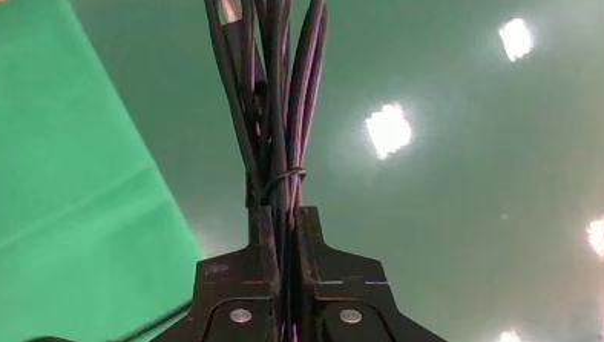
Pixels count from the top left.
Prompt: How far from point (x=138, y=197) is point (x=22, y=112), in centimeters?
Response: 10.7 cm.

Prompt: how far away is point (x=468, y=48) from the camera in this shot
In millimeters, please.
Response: 948 mm.

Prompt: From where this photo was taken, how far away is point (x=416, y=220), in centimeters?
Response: 77.3 cm.

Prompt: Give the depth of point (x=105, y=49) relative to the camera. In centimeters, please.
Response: 54.0 cm.

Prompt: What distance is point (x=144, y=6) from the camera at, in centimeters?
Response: 57.9 cm.

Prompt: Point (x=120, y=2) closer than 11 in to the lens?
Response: No.

